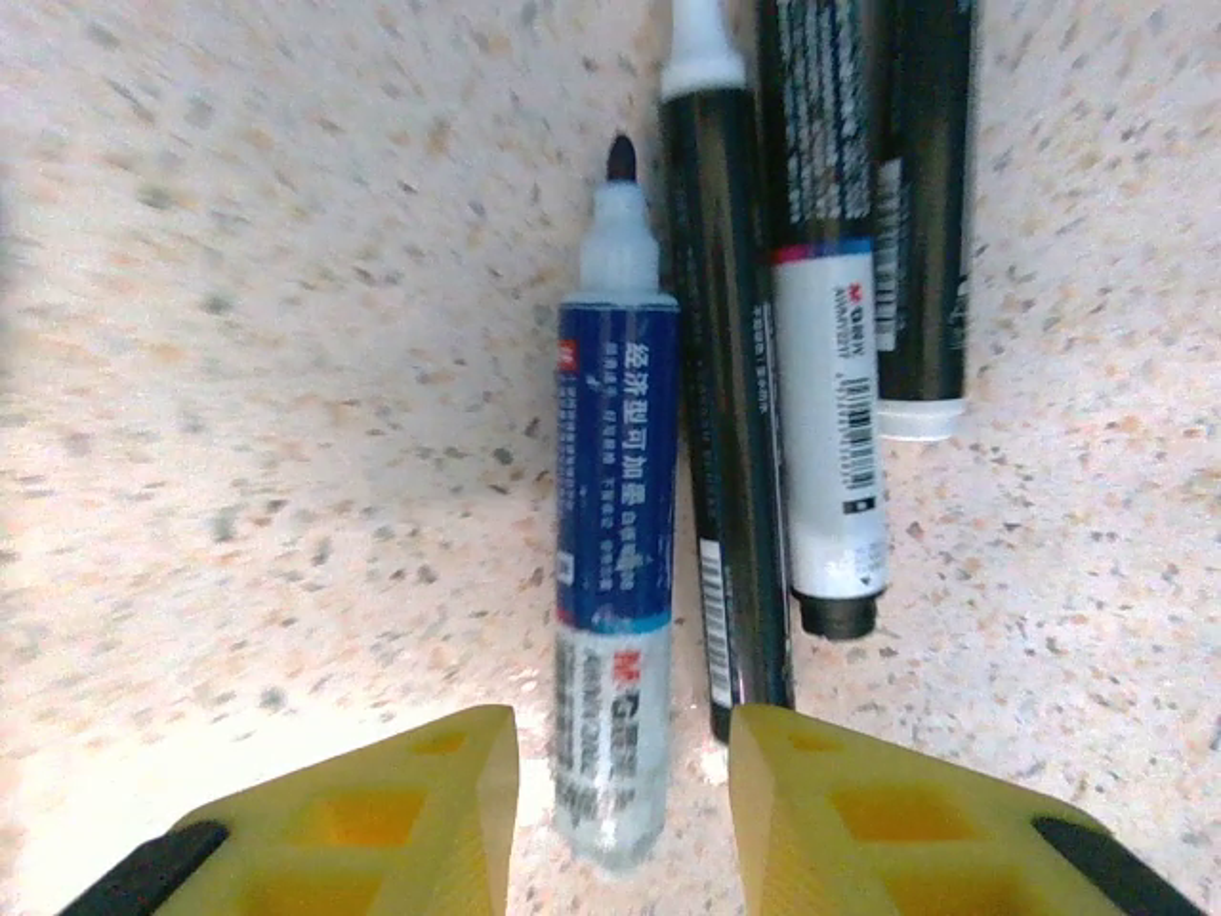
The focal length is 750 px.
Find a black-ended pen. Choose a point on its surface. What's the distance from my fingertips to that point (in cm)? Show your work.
Where the fingertips would meet: at (624, 743), depth ≈ 9.3 cm
Black-ended pen: at (706, 100), depth ≈ 10.9 cm
Ahead = object depth − fingertip depth = 10.9 − 9.3 = 1.6 cm
Right of the fingertips ≈ 1.2 cm
Down from the fingertips ≈ -8.8 cm
Total distance = √(ahead² + right² + down²) = √(1.6² + 1.2² + (-8.8)²) = 9.0 cm
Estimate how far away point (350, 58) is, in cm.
11.3
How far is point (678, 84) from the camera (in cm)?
11.0
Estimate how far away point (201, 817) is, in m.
0.064
